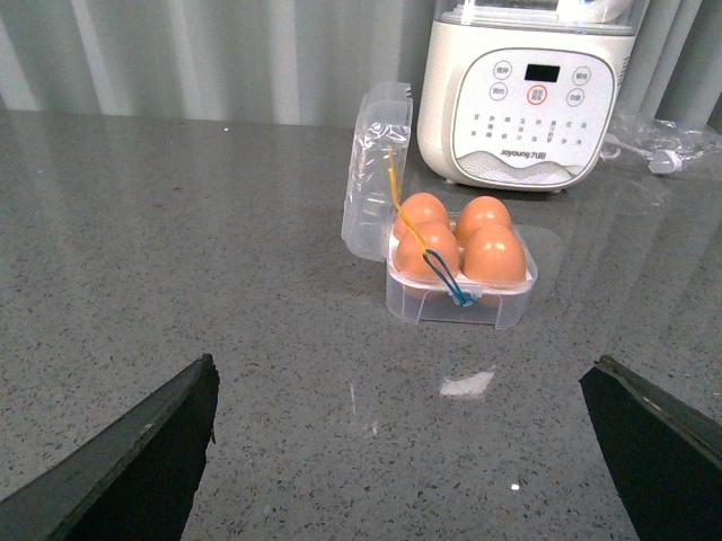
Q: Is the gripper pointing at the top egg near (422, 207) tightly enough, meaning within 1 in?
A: no
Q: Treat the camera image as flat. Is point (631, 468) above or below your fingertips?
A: below
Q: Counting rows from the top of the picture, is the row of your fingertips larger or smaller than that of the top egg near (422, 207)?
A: larger
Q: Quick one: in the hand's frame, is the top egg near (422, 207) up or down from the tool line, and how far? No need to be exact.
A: down 0.05 m
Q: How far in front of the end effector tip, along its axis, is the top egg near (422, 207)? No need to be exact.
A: 0.23 m
